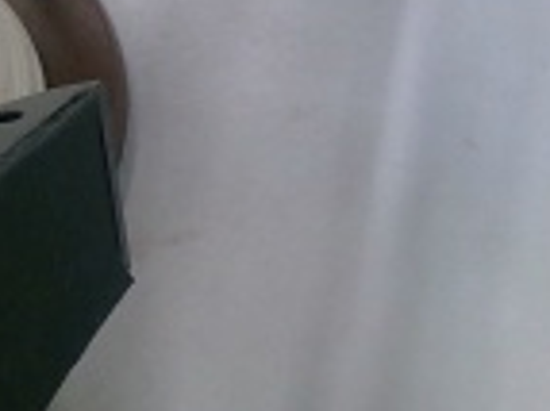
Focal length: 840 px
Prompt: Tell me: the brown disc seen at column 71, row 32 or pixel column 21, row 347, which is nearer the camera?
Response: pixel column 21, row 347

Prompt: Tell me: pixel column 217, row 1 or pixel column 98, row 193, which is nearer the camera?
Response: pixel column 98, row 193

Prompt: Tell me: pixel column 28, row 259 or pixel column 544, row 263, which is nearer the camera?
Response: pixel column 28, row 259

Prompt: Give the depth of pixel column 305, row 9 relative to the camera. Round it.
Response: 21 cm

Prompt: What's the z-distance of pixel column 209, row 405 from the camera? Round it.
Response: 20 cm

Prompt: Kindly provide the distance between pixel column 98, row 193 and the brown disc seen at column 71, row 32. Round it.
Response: 11 cm

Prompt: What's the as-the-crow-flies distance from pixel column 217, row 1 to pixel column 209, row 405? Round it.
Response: 10 cm

